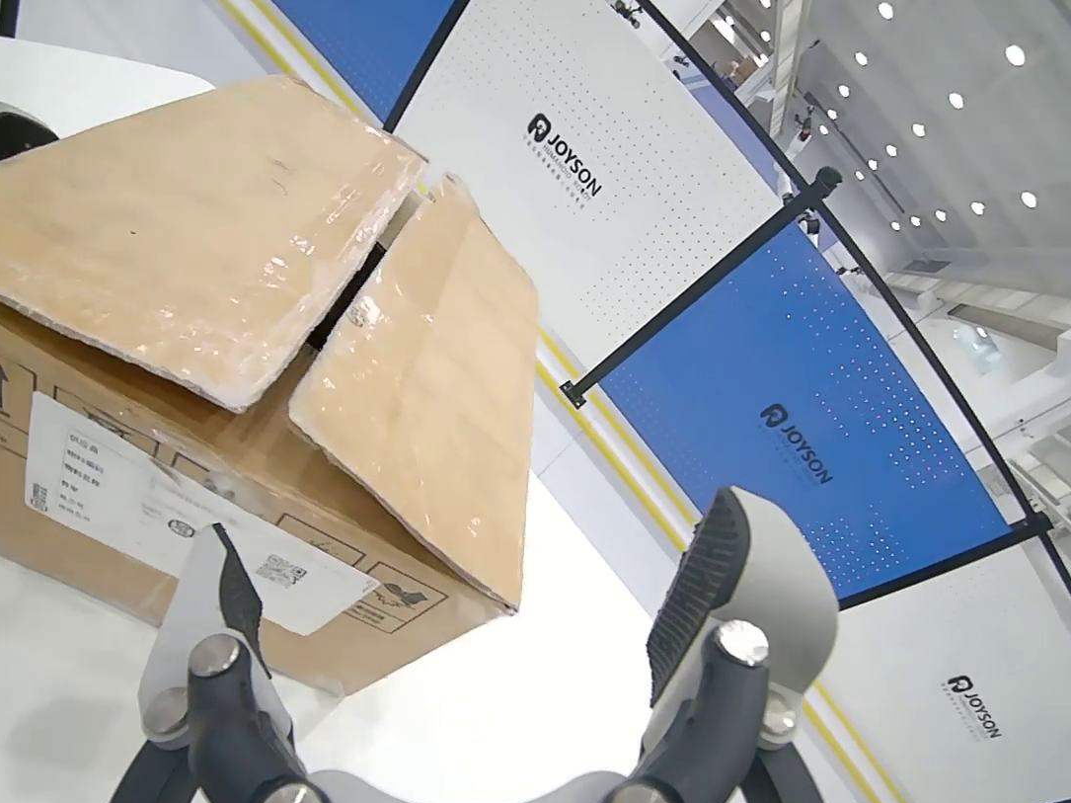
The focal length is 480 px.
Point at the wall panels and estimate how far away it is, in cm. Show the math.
Location: (562, 81)
Edges: (459, 19), (685, 288)
Span in the image = √((685 - 459)² + (288 - 19)²) = 351 px
Physical span ≈ 141.2 cm
Distance = focal length × physical span / span in the image = 480 × 141.2 / 351 = 193.1 cm
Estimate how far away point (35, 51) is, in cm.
41.6
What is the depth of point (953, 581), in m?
1.88
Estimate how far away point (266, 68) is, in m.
1.91
